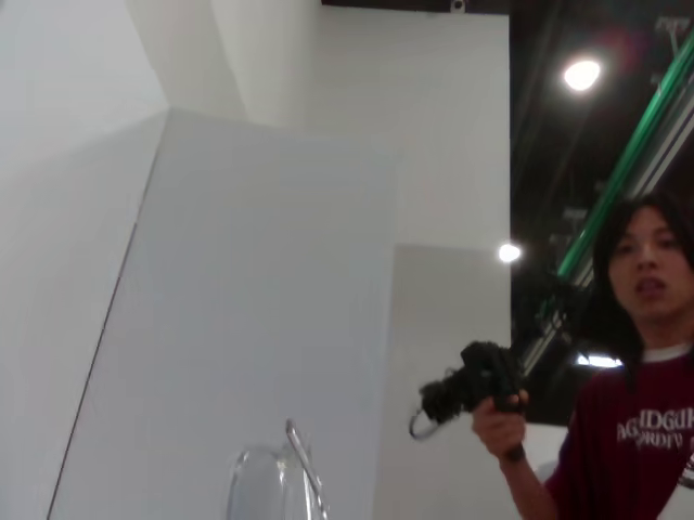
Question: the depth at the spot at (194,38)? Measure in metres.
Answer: 1.255 metres from the camera.

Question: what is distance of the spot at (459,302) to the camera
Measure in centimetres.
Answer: Its depth is about 207.2 centimetres.

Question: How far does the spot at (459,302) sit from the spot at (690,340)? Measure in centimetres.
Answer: Straight line: 95.4 centimetres.

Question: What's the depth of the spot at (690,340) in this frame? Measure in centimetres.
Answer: About 114.5 centimetres.

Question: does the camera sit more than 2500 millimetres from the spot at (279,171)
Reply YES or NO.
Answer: NO

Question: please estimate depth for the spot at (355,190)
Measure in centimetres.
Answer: Roughly 106.0 centimetres.

